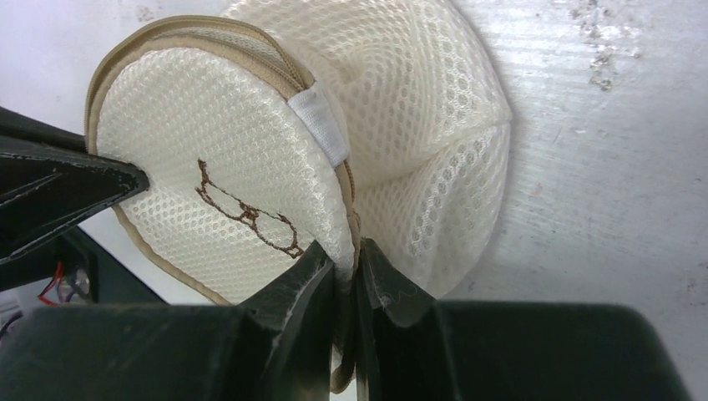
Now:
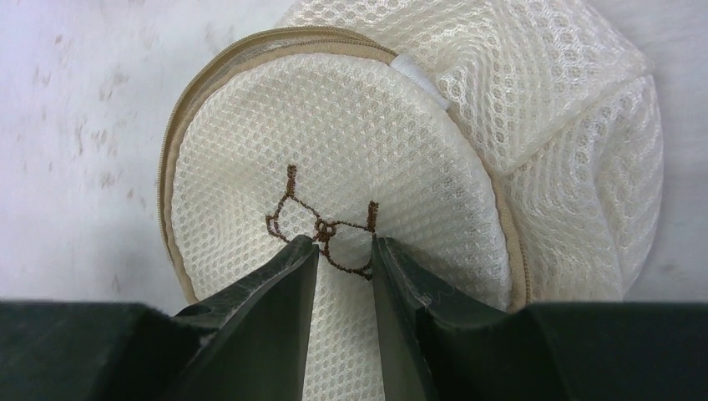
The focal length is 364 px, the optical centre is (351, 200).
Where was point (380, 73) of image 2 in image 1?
moved
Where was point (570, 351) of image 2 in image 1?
on the gripper
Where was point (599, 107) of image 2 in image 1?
moved
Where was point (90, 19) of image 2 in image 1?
out of view
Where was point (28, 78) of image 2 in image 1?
out of view
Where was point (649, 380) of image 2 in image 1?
on the gripper
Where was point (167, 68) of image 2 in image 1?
out of view
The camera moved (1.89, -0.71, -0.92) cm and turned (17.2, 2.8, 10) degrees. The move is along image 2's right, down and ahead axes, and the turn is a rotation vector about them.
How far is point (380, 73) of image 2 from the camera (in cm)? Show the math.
In image 1: it moved, so can't triangulate
Depth: about 12.0 cm
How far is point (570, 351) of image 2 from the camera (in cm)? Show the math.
In image 1: it moves with the camera, so can't triangulate
Depth: about 3.1 cm
